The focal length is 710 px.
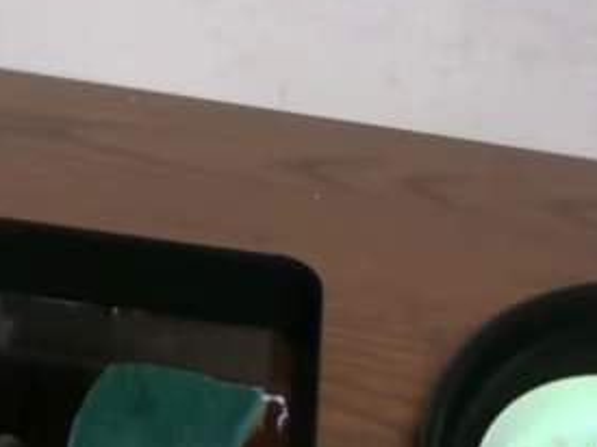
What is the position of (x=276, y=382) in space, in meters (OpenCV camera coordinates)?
(-0.010, 0.076, 0.337)

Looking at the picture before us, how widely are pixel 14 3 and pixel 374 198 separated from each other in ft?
1.121

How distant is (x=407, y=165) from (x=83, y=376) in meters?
0.316

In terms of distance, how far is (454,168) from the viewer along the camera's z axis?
22.10 inches

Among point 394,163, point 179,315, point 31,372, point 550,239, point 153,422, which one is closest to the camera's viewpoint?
point 153,422

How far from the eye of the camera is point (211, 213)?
463 mm

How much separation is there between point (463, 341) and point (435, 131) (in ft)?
0.888

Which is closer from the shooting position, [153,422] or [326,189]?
[153,422]

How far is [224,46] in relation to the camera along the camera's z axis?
1.920 feet

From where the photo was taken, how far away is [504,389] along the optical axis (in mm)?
346

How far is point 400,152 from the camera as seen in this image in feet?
1.881

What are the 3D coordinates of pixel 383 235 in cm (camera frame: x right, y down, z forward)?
(5.6, 0.8, 46.2)

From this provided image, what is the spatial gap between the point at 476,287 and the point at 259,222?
0.143 m

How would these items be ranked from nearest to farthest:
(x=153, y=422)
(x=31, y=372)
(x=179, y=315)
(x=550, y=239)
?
(x=153, y=422) → (x=31, y=372) → (x=179, y=315) → (x=550, y=239)

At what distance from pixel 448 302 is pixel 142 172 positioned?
0.231 meters

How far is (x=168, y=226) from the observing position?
1.459ft

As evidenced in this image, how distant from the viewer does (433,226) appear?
48.1 cm

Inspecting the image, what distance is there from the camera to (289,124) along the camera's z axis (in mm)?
594

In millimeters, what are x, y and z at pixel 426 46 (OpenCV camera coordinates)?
(104, -143, 570)

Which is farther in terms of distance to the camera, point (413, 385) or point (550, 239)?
point (550, 239)

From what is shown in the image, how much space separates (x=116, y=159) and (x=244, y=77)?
0.145m

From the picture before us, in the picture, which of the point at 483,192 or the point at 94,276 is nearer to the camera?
the point at 94,276

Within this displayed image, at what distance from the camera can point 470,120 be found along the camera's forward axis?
0.600 meters
